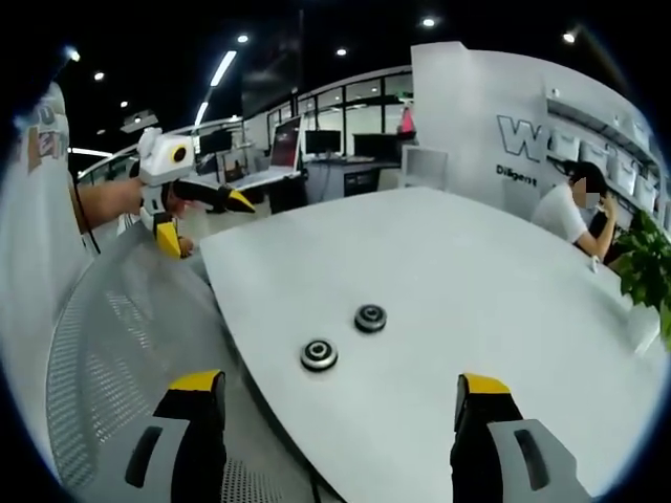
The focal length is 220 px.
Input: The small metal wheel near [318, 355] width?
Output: ~39 mm
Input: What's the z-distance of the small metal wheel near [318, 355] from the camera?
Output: ~227 mm
